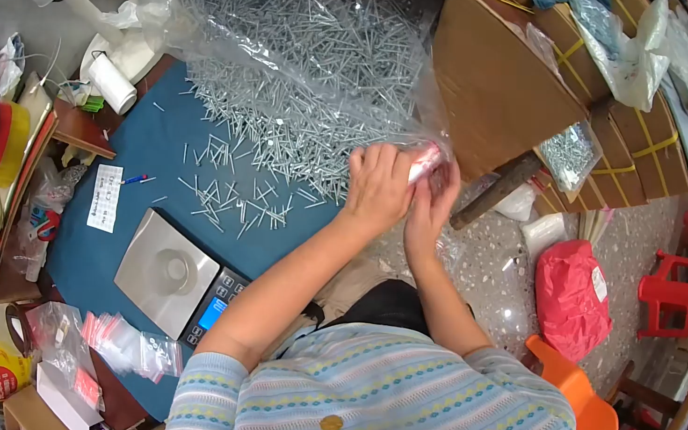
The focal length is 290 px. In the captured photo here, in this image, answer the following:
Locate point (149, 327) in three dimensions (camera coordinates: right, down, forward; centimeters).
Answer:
(-33.5, 20.6, 39.5)

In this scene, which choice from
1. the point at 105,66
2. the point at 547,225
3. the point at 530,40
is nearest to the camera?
the point at 105,66

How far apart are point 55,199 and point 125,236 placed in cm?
20.1

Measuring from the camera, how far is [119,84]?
386 mm

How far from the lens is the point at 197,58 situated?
38.2 cm

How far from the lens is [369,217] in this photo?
34.5 centimetres

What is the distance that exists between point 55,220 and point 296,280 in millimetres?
562

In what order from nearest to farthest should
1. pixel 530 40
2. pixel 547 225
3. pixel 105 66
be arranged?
pixel 105 66, pixel 530 40, pixel 547 225

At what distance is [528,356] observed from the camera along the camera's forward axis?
856 millimetres

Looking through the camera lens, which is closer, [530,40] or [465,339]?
[465,339]

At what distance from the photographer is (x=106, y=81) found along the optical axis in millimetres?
367

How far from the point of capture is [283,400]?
210 millimetres

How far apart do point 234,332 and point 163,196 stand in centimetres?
28.3

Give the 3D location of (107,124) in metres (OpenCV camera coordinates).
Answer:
(-0.482, -0.186, 0.421)

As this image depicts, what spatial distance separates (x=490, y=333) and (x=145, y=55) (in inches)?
51.29

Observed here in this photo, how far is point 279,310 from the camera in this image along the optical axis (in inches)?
11.83

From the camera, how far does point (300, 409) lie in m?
0.204

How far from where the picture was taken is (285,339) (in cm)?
41.4

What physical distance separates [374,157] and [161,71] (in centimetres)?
45.4

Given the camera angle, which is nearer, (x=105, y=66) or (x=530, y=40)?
(x=105, y=66)

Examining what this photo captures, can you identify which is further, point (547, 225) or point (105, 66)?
point (547, 225)

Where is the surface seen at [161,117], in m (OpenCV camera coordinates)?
(-0.326, -0.176, 0.422)

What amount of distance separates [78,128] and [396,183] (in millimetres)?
587
